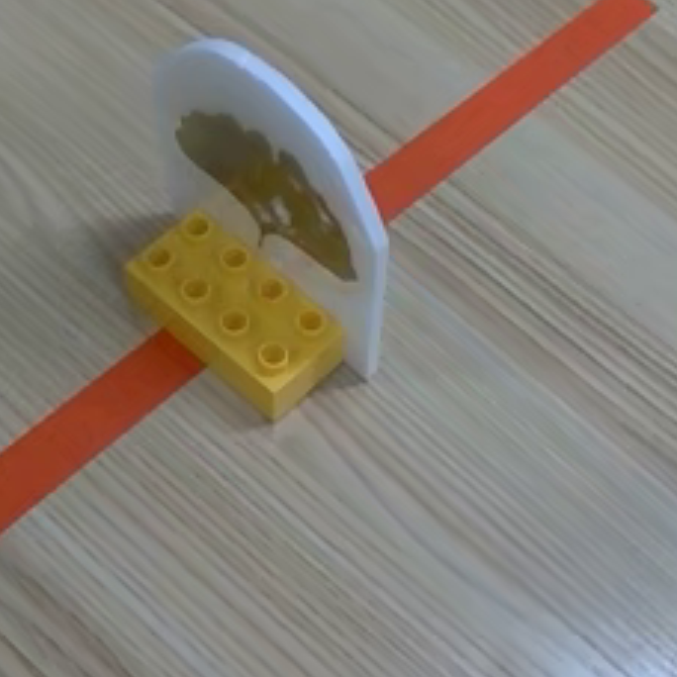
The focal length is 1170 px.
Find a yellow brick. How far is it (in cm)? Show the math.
Location: (203, 283)
Edge pixels: (156, 244), (316, 381)
Span in the image = √((316 - 156)² + (381 - 244)²) = 211 px
Real span ≈ 6.6 cm
Distance = focal length · real span / span in the image = 1170 · 6.6 / 211 = 36.6 cm
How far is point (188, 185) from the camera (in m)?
0.365
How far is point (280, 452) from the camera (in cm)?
36.4
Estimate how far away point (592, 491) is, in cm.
38.0
